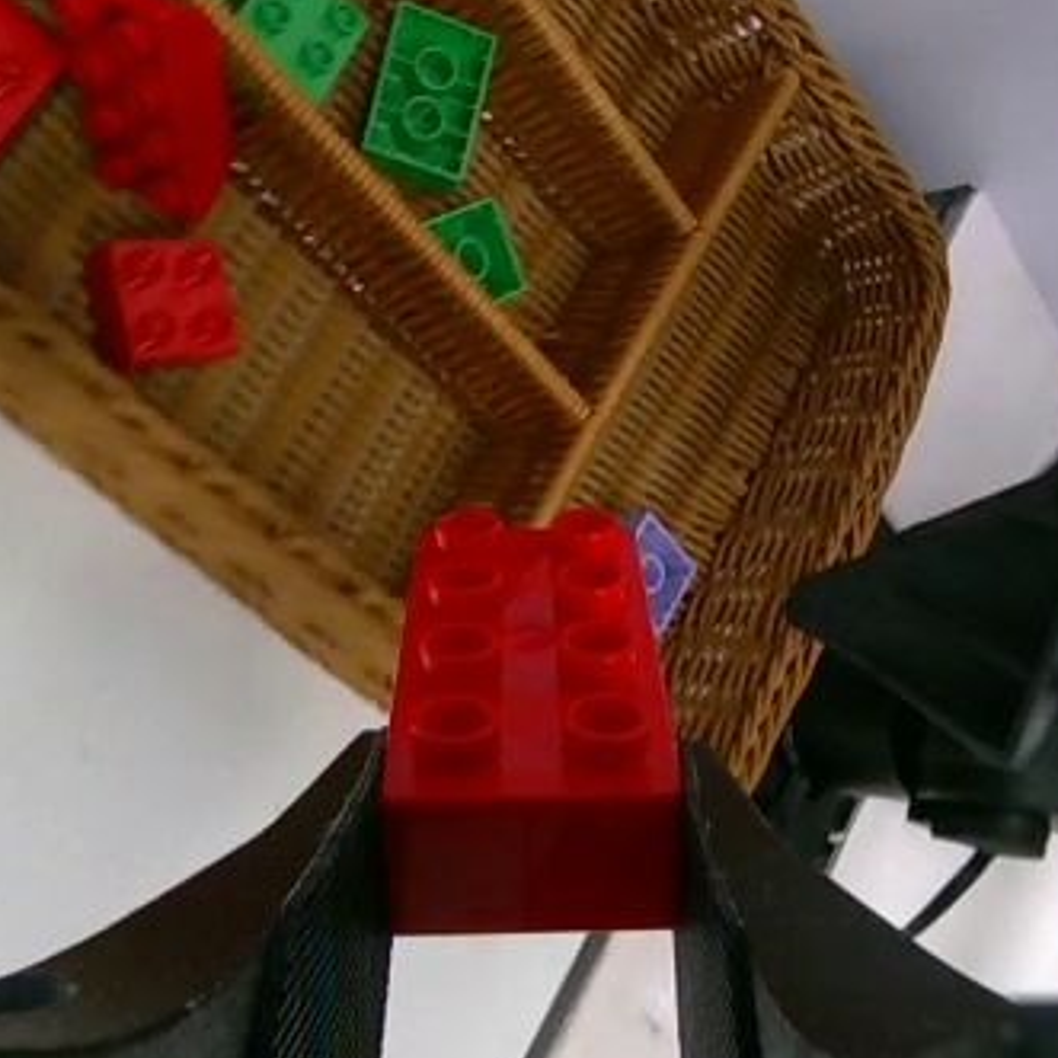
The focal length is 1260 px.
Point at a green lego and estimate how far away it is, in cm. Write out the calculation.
Pixel: (420, 142)
Edge pixels: (409, 179), (450, 21)
Apparent span = √((450 - 409)² + (179 - 21)²) = 163 px
True span ≈ 5.1 cm
Distance from the camera = focal length × true span / apparent span = 1260 × 5.1 / 163 = 39.4 cm
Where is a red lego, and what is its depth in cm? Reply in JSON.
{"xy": [535, 755], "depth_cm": 13.1}
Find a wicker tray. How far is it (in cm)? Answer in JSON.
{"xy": [711, 359], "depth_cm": 49.4}
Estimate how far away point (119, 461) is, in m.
0.317
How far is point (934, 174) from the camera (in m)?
0.630
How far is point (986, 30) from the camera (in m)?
0.550
